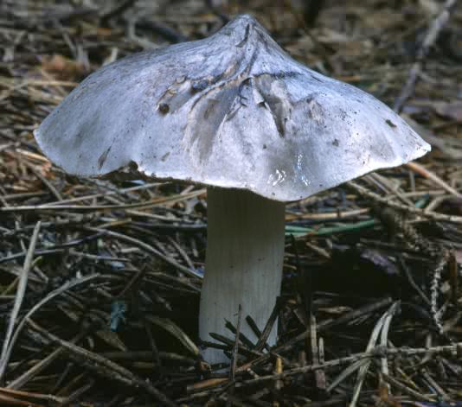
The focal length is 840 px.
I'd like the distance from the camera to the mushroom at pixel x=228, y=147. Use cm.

Roughly 14.2 cm from the viewpoint.

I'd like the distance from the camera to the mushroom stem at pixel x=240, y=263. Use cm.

Roughly 16.8 cm from the viewpoint.

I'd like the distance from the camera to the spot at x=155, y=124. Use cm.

Roughly 14.6 cm from the viewpoint.

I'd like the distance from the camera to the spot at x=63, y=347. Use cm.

Roughly 16.4 cm from the viewpoint.

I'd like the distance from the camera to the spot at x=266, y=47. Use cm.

Roughly 16.4 cm from the viewpoint.

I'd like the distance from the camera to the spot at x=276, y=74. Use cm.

Roughly 15.7 cm from the viewpoint.

